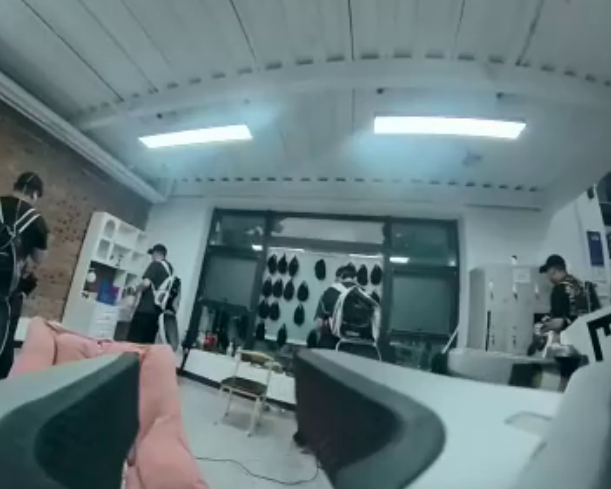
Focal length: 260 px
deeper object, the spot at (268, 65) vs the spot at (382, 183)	the spot at (382, 183)
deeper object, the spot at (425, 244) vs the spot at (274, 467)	the spot at (425, 244)
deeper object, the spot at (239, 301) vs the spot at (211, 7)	the spot at (239, 301)
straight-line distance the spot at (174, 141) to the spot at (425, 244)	3.43m
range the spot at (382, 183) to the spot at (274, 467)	3.31m
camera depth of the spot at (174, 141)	2.21m
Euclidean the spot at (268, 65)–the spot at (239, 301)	3.03m
